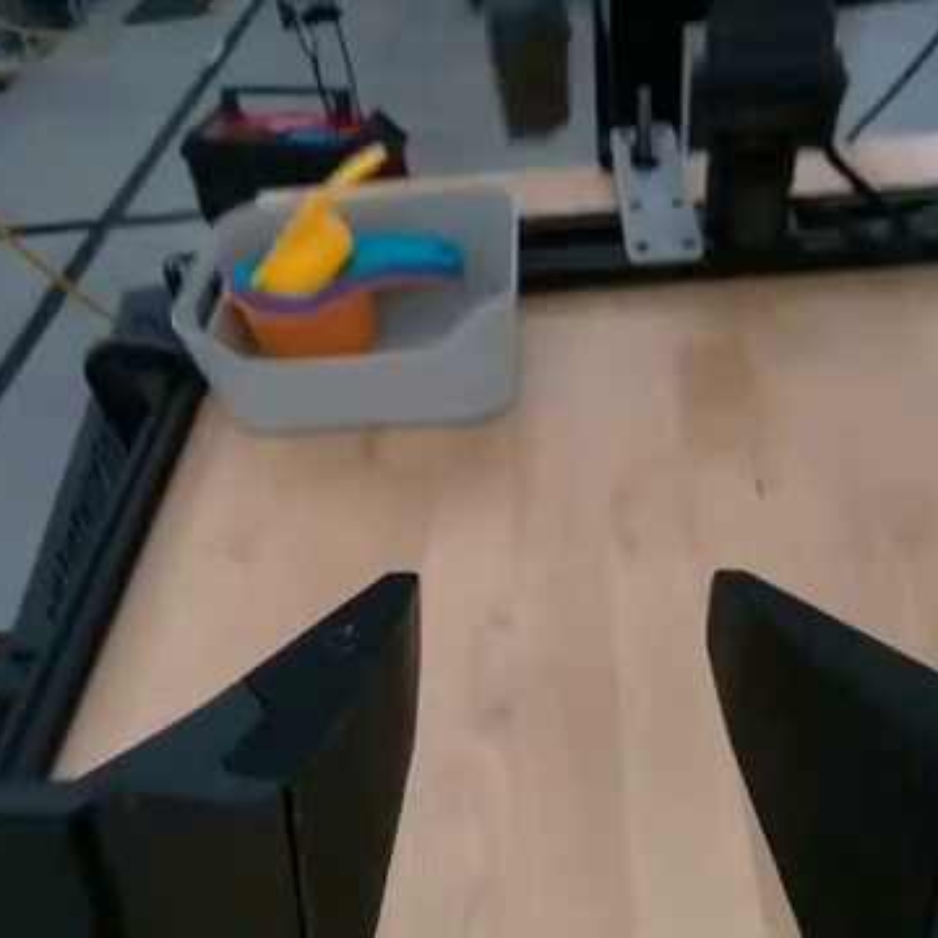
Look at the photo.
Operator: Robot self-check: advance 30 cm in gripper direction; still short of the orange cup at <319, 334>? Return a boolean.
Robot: True
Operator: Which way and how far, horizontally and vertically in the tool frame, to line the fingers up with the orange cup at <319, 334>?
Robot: Left 12 cm, then down 4 cm.
